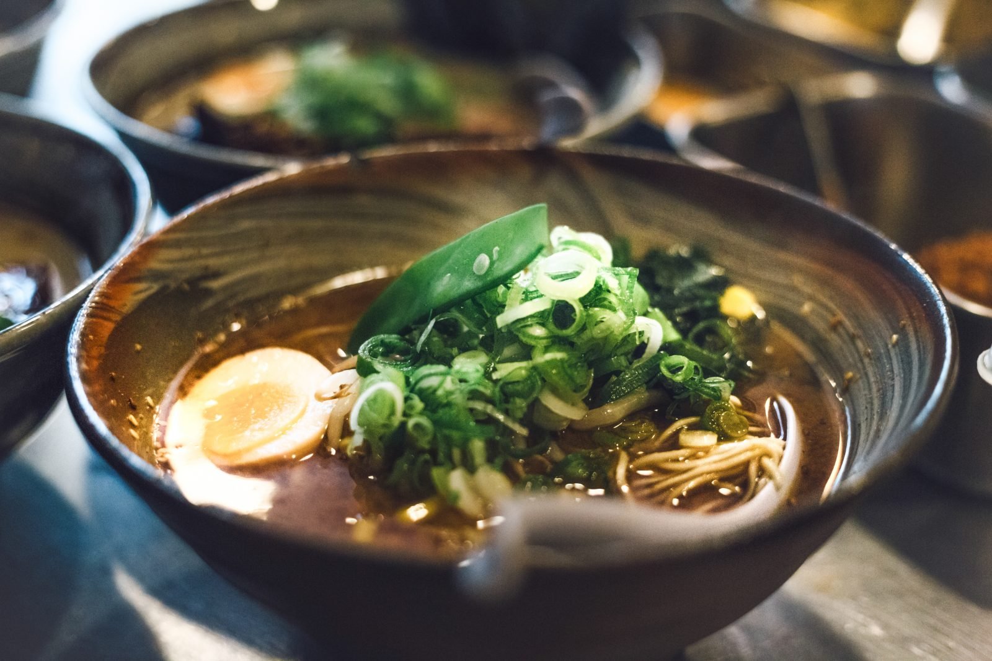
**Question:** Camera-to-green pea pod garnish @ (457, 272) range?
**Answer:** 12 inches

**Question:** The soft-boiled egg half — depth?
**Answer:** 12 inches

